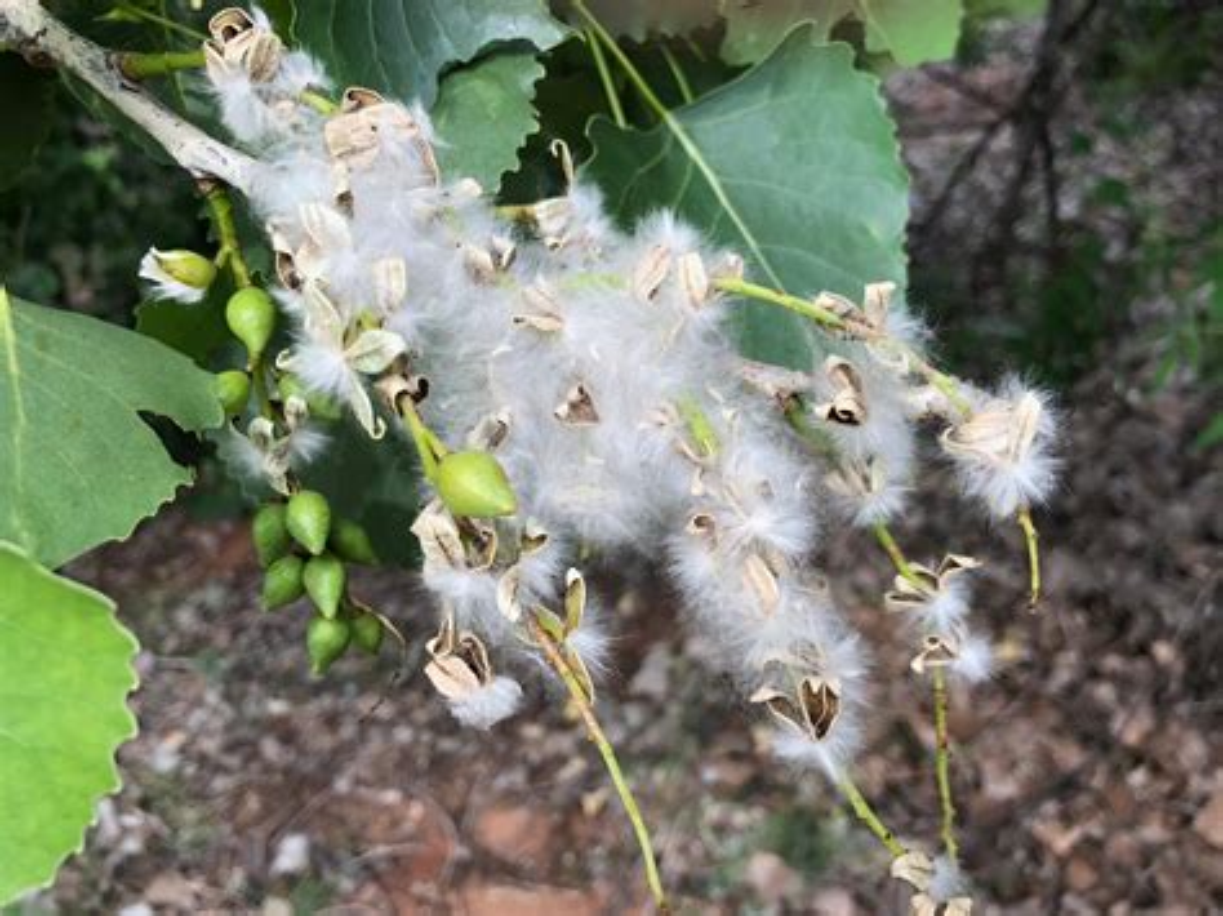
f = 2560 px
**Question:** Can you tell if the green seed capsule at <476, 486> is closer to the camera than the seed pod cluster at <316, 574>? Answer yes or no.
**Answer:** Yes

**Question:** Can you tell if the green stalk at <850, 328> is closer to the camera than the green leaf at <775, 181>? Answer yes or no.
**Answer:** Yes

**Question:** Can you tell if the white cottony fluff at <605, 403> is closer to the camera than the point at <803, 187>? Answer yes or no.
**Answer:** Yes

**Question:** Would you say the point at <91, 710> sits under 0.72 m away from the camera? Answer yes or no.
**Answer:** Yes

**Question:** Depth of the point at <981, 416> from the viewer in meters?
**Answer:** 0.322

**Question:** So how far away from us is the point at <76, 385> in this picture in meters?
**Answer:** 0.351

